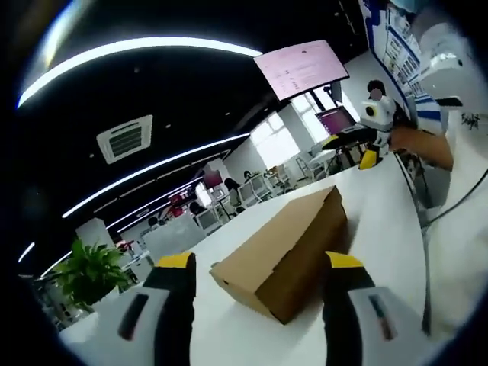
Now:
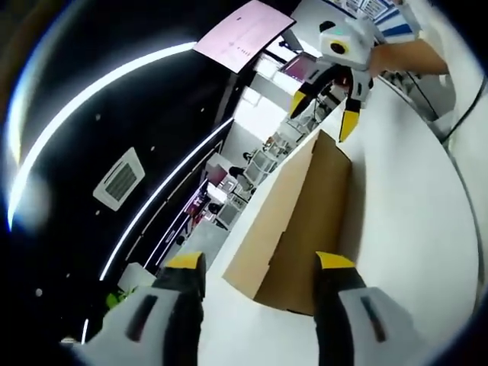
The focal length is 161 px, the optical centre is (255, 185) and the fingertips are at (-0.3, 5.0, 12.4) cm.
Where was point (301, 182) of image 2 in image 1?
[307, 224]
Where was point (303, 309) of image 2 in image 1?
[281, 314]
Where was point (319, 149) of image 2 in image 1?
[329, 201]
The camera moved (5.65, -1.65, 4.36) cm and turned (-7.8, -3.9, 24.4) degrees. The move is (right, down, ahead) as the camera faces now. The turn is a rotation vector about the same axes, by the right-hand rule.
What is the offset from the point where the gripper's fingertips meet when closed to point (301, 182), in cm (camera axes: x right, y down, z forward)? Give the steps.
Match in image 1: (307, 224)
Lens distortion: too large to triangulate
Depth by eye: about 21.4 cm
Right of the camera: about 6.3 cm
Down from the camera: about -0.4 cm
Offset = (right, down, depth) - fingertips = (6.3, -0.4, 21.4) - (-0.3, 5.0, 12.4) = (6.6, -5.4, 9.0) cm
If I closed now, would that point be between the fingertips? no
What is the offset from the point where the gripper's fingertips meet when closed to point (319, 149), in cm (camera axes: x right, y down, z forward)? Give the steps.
Match in image 1: (329, 201)
Lens distortion: too large to triangulate
Depth by eye: about 25.3 cm
Right of the camera: about 10.9 cm
Down from the camera: about -6.0 cm
Offset = (right, down, depth) - fingertips = (10.9, -6.0, 25.3) - (-0.3, 5.0, 12.4) = (11.2, -11.0, 12.9) cm
If I closed now, would that point be between the fingertips? no
